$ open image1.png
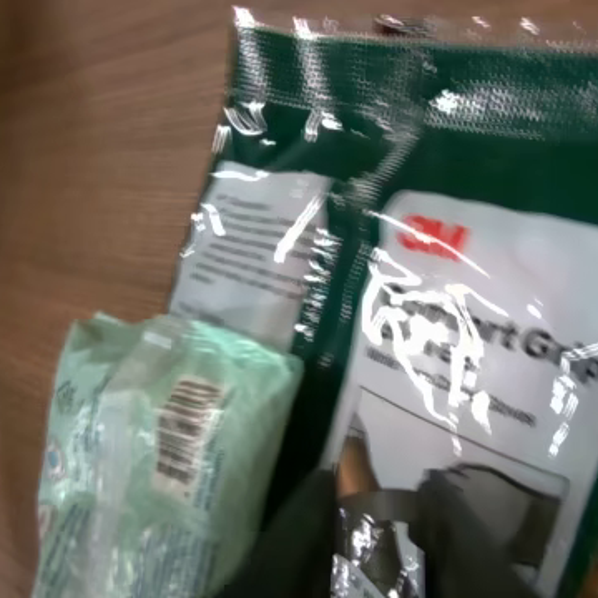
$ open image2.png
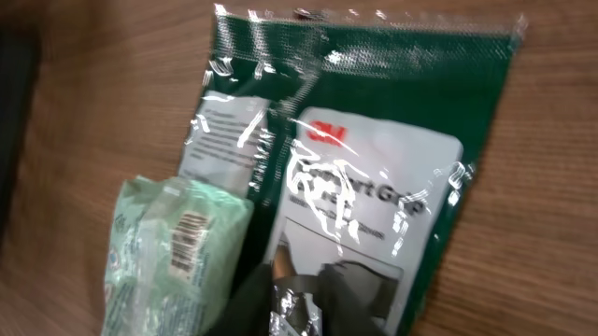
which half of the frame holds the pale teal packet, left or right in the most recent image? Left.
